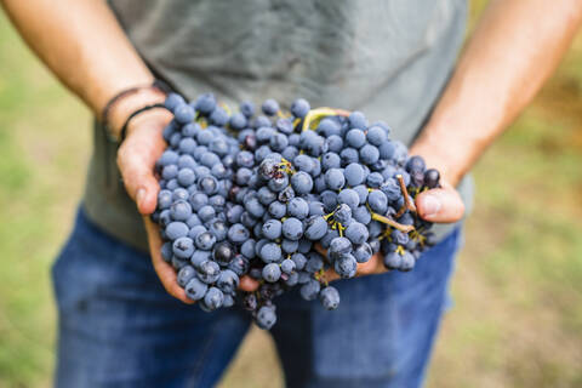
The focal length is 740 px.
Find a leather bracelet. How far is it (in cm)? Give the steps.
Pixel: (124, 95)
Opposite edges: (101, 121), (161, 80)
Apparent span = √((161 - 101)² + (121 - 80)²) = 73 px
Actual span ≈ 5.8 cm
Depth = focal length · actual span / apparent span = 740 · 5.8 / 73 = 58.8 cm
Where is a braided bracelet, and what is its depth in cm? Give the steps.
Pixel: (135, 114)
Opposite edges: (119, 133), (161, 103)
Apparent span = √((161 - 119)² + (133 - 103)²) = 52 px
Actual span ≈ 4.0 cm
Depth = focal length · actual span / apparent span = 740 · 4.0 / 52 = 56.9 cm
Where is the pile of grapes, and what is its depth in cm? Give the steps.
Pixel: (283, 200)
Opposite edges: (159, 200), (438, 186)
Apparent span = √((438 - 159)² + (200 - 186)²) = 279 px
Actual span ≈ 18.8 cm
Depth = focal length · actual span / apparent span = 740 · 18.8 / 279 = 49.9 cm
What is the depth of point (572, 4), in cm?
58.1
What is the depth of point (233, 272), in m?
0.489
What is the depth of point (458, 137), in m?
0.582
